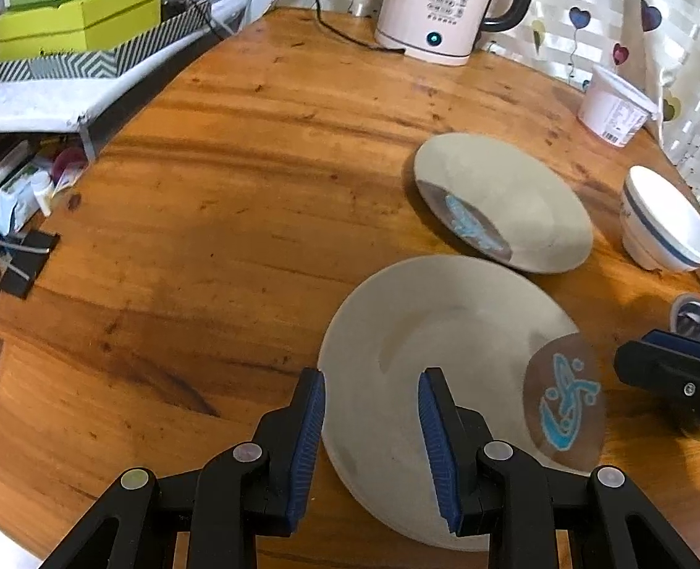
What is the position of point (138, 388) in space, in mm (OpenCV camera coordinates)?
(-103, 50, 158)

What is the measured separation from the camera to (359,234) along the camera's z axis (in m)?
0.235

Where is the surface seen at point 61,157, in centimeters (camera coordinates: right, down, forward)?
(-53.9, -23.2, 52.5)

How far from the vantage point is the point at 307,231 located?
231 mm

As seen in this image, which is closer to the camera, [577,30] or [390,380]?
[390,380]

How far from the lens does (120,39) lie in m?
0.335

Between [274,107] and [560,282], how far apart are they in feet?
0.915

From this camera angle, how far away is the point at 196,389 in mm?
164

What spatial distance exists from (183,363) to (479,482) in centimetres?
14.8

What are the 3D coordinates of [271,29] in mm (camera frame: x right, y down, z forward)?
(-117, -366, 448)

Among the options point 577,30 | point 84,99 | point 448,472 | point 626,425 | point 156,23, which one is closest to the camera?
point 448,472

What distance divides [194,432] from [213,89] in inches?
12.35

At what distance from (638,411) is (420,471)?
16.5 centimetres

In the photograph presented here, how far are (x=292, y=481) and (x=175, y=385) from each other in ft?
0.372

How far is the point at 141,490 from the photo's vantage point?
0.210 feet

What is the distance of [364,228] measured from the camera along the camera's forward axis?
0.785ft

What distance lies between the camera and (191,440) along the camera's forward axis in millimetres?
150

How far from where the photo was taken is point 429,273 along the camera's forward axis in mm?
203

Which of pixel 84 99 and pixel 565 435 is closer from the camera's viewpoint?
pixel 565 435

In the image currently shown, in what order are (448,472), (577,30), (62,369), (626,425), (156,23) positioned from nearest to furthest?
(448,472), (62,369), (626,425), (156,23), (577,30)

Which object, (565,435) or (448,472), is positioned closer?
(448,472)

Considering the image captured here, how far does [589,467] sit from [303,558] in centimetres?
13.8

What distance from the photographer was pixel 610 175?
0.367m
